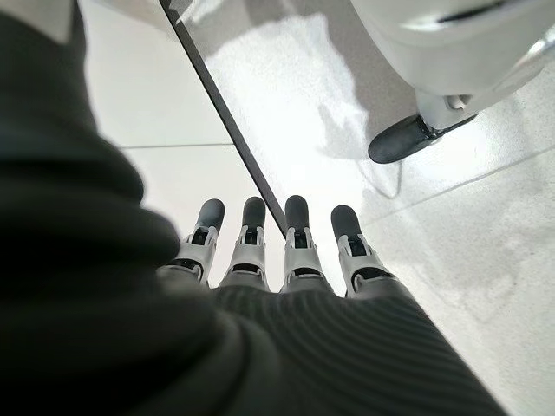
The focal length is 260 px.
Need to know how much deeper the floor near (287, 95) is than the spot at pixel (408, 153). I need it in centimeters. 8.9
